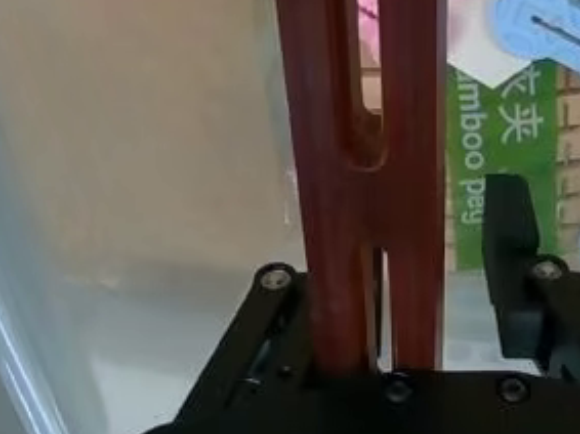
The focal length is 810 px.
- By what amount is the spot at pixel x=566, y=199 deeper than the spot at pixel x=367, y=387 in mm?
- About 142 millimeters.
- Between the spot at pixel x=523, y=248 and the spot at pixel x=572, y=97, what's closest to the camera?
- The spot at pixel x=523, y=248.
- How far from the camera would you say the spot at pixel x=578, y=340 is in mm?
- About 141 millimeters.
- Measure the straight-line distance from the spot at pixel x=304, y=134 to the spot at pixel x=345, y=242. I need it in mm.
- About 20 millimeters.
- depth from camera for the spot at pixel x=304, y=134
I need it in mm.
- About 110 millimeters.
